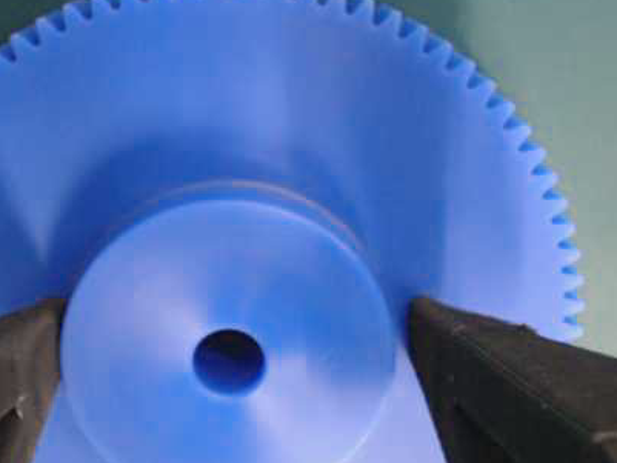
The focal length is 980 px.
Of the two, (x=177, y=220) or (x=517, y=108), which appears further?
(x=517, y=108)

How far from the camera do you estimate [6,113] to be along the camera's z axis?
156 mm

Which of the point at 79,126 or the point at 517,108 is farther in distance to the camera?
the point at 517,108

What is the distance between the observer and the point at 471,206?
0.164 m

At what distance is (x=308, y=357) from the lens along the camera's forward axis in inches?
6.21

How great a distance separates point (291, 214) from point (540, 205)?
4.4 cm

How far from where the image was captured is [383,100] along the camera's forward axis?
159 millimetres

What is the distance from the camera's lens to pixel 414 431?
172mm

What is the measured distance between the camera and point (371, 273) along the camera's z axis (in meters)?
0.156

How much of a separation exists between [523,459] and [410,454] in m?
0.066

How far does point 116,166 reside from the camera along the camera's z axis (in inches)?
6.22

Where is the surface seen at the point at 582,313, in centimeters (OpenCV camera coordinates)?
(5.2, 1.6, 19.0)

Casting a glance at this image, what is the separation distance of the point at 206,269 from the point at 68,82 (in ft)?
0.122

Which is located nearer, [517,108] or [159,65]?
[159,65]

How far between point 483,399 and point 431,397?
27 millimetres

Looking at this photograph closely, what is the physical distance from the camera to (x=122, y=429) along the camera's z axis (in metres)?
0.159

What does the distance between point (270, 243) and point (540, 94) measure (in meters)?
0.059

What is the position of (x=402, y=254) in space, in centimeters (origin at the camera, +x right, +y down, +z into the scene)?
(1.6, 0.4, 16.5)

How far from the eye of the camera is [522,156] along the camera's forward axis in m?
0.163

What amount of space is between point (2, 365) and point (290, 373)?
0.156 ft

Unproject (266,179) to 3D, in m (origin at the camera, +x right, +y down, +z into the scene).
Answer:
(-0.007, -0.009, 0.160)
